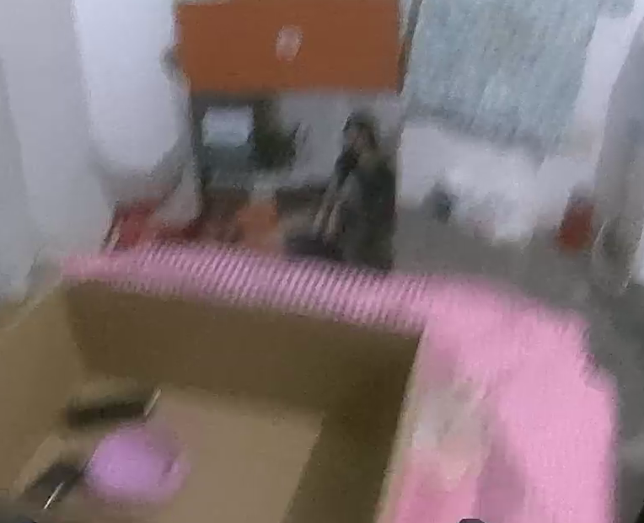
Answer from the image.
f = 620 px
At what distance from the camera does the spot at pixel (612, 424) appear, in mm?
Its depth is about 508 mm.
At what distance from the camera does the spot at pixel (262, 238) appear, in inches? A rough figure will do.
About 55 in from the camera.
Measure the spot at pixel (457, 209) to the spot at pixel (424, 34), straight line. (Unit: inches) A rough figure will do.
~21 in
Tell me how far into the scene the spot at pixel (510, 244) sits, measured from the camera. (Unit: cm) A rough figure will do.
Around 177 cm.
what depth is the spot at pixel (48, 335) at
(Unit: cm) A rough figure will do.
It's about 49 cm away.
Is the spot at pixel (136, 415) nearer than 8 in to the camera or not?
No
